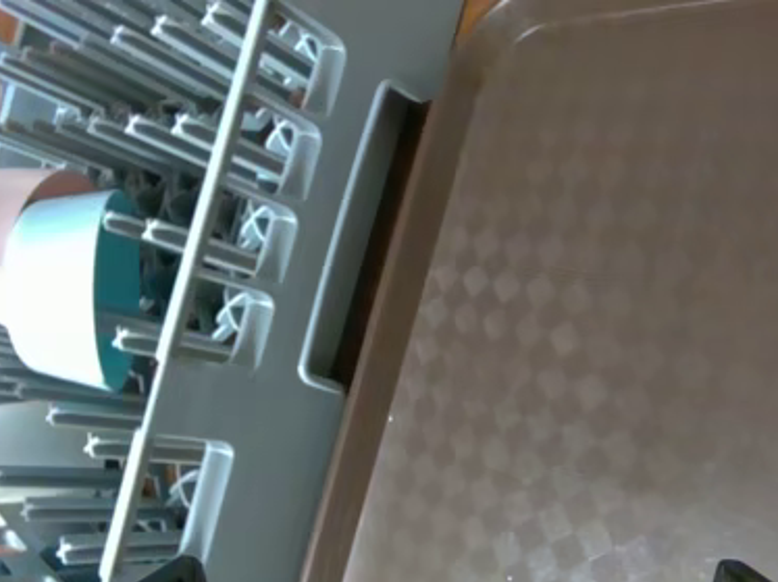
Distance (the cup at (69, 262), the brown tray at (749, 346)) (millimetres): 321
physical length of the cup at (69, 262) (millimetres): 102
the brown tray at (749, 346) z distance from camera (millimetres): 228
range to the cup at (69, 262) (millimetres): 344
